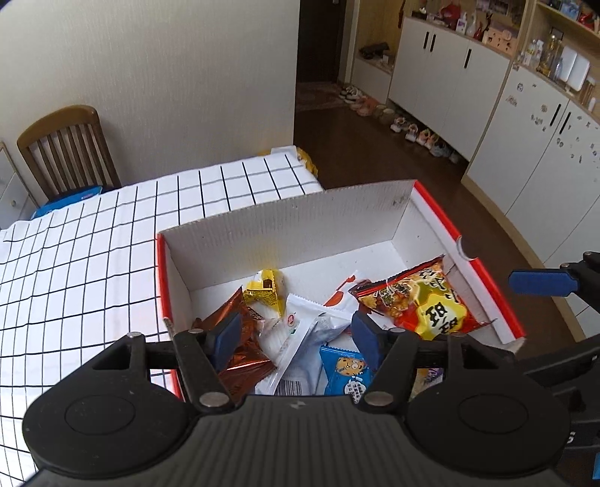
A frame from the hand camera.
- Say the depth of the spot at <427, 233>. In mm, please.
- approximately 289 millimeters
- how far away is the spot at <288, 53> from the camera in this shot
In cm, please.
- approximately 90.1 centimeters
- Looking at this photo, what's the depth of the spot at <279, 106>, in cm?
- approximately 108.5 centimeters
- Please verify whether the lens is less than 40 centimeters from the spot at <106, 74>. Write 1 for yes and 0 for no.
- 0
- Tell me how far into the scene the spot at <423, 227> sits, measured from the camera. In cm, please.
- approximately 29.4 centimeters
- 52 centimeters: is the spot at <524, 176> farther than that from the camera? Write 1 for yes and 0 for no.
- 1
